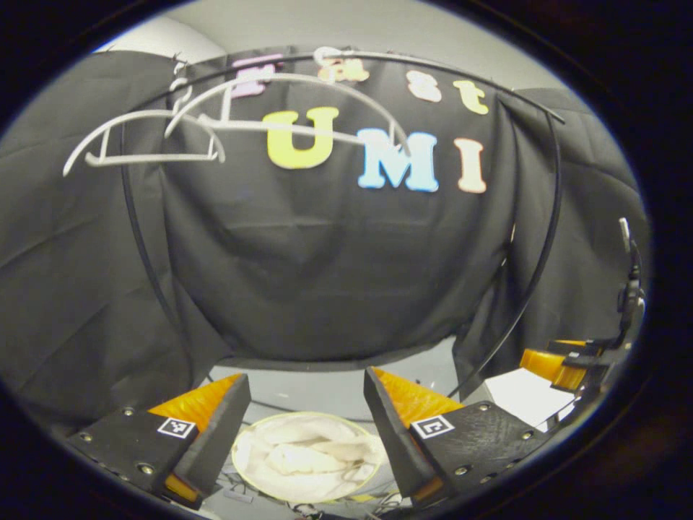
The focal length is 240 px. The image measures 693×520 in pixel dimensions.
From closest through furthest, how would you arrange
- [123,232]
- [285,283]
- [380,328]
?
[123,232]
[285,283]
[380,328]

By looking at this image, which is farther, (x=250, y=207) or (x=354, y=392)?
(x=354, y=392)

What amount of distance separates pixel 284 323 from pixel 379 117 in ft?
4.073

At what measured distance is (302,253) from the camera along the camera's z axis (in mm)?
990

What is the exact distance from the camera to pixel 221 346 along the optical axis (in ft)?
4.003

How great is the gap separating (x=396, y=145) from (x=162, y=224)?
1155 millimetres

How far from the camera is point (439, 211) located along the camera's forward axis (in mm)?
992

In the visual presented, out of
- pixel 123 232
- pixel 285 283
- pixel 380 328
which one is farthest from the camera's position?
pixel 380 328

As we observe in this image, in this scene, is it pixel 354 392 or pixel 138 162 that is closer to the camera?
pixel 138 162

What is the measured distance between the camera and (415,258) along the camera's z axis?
1063mm

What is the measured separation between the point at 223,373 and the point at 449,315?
1.544 metres

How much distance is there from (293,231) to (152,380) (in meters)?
1.172

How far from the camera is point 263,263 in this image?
98.9 centimetres

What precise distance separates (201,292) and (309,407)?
3.226 feet

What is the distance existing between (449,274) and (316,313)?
73.9 centimetres

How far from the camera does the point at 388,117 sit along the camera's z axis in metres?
0.811

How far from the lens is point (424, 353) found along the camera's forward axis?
1446mm

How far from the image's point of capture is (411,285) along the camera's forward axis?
3.690 ft

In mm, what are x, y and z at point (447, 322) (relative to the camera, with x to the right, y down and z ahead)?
(656, 438, 1325)

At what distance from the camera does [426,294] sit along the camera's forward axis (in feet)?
3.872

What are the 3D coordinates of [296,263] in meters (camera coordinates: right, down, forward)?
(-0.222, 0.020, 1.007)

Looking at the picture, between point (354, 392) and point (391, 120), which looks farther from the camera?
point (354, 392)

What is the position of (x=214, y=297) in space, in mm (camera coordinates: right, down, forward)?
(-674, 221, 1035)
